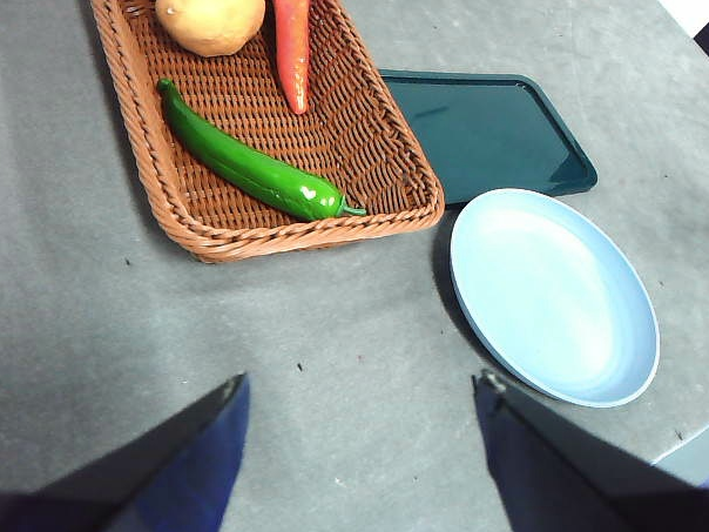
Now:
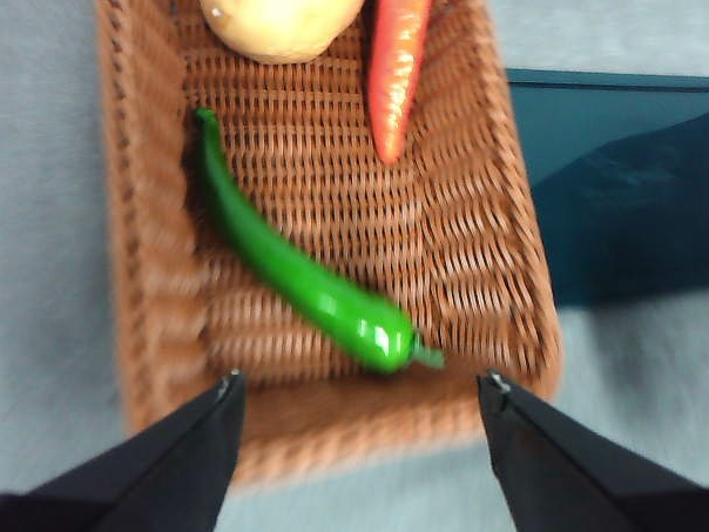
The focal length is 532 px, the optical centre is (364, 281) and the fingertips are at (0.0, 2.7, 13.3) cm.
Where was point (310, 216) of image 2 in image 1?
[252, 145]
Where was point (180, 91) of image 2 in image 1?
[147, 72]
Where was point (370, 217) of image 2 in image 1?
[294, 147]
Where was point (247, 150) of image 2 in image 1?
[199, 109]
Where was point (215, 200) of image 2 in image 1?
[184, 128]
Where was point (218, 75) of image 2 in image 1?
[171, 67]
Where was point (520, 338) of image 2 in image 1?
[413, 188]
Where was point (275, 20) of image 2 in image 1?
[209, 14]
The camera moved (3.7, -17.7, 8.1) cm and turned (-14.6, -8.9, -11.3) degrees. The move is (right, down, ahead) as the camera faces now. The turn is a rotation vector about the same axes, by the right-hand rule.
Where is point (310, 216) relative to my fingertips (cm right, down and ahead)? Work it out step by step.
Match in image 1: (252, 145)
Lens distortion: small
Corrected for the turn = (252, 145) rotated by (14.6, 8.9, 11.3) degrees = (374, -22)
Disparity in y = -22 - 216 = -238 px
Pixels from centre = -22 - 281 = -303 px
Depth = (focal length * move down - pixels from centre * move ahead) / disparity = (532 * (-17.7) - (-303) * 8.1) / (-238) = (-9416.4 - (-2454.3)) / (-238) = -6962.1 / (-238) = 29.3 cm
Right of the camera = (x - centre x) * depth / focal length = (310 - 364) * 29.3 / 532 = -3.0 cm
Down from the camera = (y - centre y) * depth / focal length = (216 - 281) * 29.3 / 532 = -3.6 cm
From the fingertips = (right, down, depth) - fingertips = (-3.0, -3.6, 29.3) - (0.0, 2.7, 13.3) = (-3.0, -6.3, 16.0) cm
If I closed now, would that point be between the fingertips? no
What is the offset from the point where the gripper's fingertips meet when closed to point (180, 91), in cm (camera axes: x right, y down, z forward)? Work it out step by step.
Match in image 1: (147, 72)
Lens distortion: small
Corrected for the turn = (147, 72) rotated by (14.6, 8.9, 11.3) degrees = (276, -127)
Disparity in y = -127 - 91 = -218 px
Pixels from centre = -127 - 281 = -408 px
Depth = (focal length * move down - pixels from centre * move ahead) / disparity = (532 * (-17.7) - (-408) * 8.1) / (-218) = (-9416.4 - (-3304.8)) / (-218) = -6111.6 / (-218) = 28.0 cm
Right of the camera = (x - centre x) * depth / focal length = (180 - 364) * 28.0 / 532 = -9.7 cm
Down from the camera = (y - centre y) * depth / focal length = (91 - 281) * 28.0 / 532 = -10.0 cm
From the fingertips = (right, down, depth) - fingertips = (-9.7, -10.0, 28.0) - (0.0, 2.7, 13.3) = (-9.7, -12.7, 14.7) cm
If I closed now, would that point be between the fingertips? no
